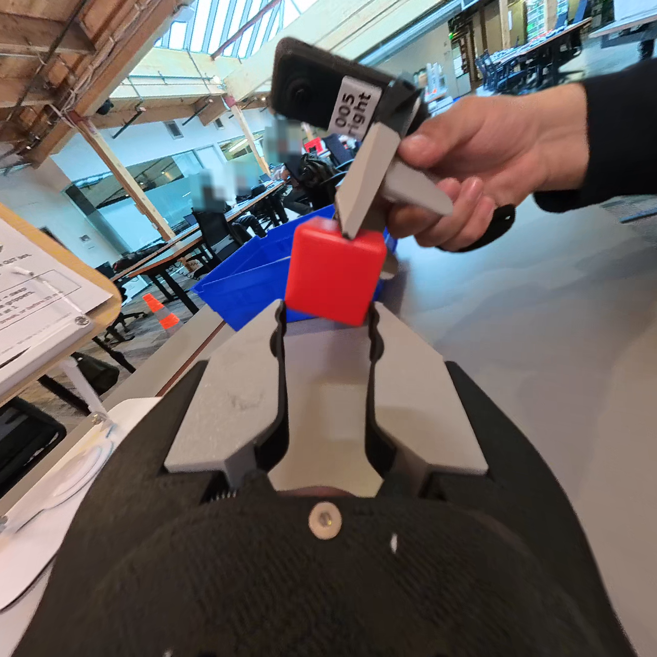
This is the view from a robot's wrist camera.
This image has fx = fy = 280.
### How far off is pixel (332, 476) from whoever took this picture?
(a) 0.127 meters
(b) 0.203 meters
(b) 0.203 meters

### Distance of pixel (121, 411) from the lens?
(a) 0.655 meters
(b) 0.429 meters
(b) 0.429 meters

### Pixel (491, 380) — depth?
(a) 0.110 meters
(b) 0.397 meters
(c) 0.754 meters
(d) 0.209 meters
(d) 0.209 meters

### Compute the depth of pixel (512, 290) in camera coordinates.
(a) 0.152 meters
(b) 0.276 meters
(b) 0.276 meters

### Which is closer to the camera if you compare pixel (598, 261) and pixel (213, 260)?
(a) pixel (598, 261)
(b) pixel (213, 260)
(a) pixel (598, 261)

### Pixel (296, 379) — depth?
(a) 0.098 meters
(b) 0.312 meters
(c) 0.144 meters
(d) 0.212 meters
(b) 0.312 meters

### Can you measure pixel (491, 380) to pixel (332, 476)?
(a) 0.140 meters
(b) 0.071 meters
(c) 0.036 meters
(a) 0.140 meters

